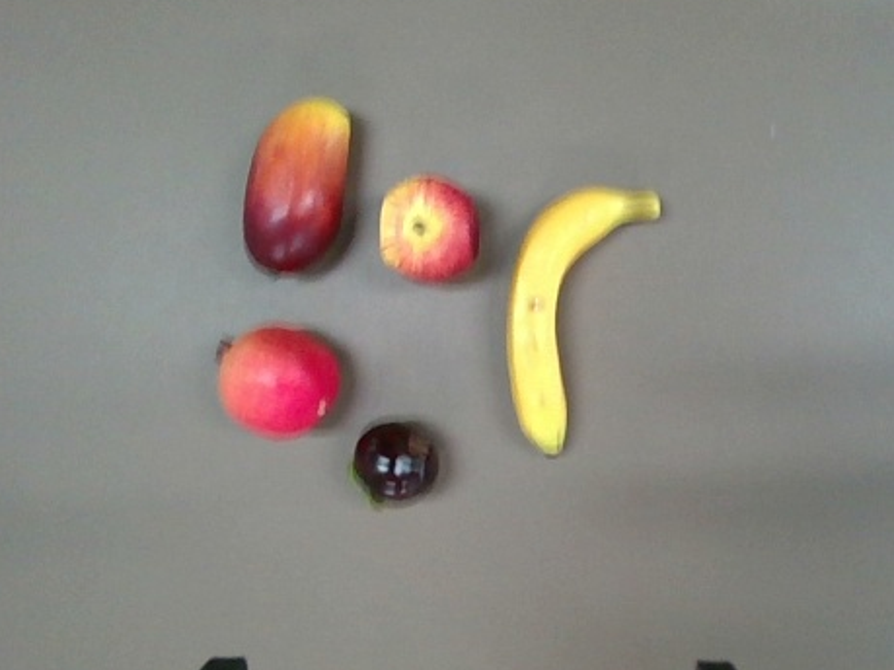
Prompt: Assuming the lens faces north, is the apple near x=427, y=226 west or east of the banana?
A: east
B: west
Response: B

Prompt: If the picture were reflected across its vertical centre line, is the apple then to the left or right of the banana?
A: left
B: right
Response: B

